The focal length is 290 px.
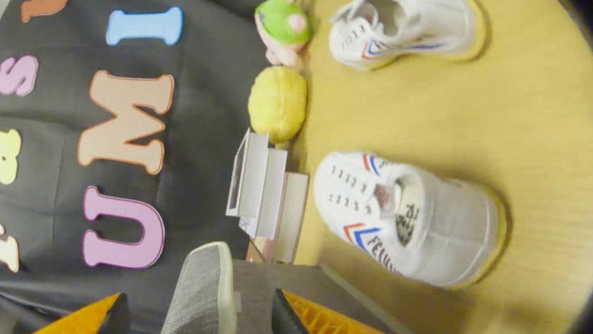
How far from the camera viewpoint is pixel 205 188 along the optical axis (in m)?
0.979

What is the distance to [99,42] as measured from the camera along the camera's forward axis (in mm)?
881

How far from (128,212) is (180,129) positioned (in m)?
0.394

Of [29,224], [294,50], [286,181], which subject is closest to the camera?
[286,181]

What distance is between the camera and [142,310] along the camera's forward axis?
883 millimetres

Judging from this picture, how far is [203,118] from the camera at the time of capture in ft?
3.237

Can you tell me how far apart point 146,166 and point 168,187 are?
0.118 metres

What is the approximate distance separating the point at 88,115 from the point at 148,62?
0.329 metres

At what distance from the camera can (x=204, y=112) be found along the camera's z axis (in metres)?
0.989

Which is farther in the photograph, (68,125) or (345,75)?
(68,125)

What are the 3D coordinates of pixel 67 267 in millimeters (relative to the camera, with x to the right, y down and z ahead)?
(-867, 460, 821)

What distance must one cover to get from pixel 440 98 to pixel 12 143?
1374mm

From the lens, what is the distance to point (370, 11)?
0.236m

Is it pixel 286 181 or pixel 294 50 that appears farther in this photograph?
pixel 294 50

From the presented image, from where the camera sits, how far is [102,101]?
35.04 inches

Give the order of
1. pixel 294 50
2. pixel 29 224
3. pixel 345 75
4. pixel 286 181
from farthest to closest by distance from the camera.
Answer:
pixel 29 224, pixel 294 50, pixel 286 181, pixel 345 75

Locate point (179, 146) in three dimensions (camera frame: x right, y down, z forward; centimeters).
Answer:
(-40.5, -8.5, 96.2)

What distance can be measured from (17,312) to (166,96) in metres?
1.278

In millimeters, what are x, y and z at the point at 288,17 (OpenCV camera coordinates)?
(11, -368, 561)

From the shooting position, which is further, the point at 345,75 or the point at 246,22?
the point at 246,22

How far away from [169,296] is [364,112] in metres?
0.989

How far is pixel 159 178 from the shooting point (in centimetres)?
93.9

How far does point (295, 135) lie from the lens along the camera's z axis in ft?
2.152
